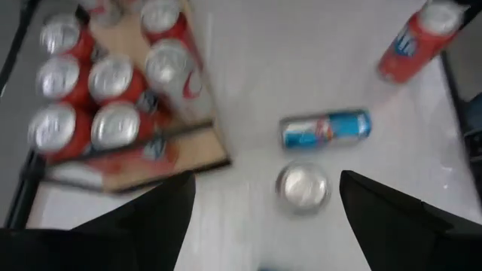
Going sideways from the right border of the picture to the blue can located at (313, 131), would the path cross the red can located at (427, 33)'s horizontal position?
Yes.

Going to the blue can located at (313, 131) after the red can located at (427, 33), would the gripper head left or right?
Left.

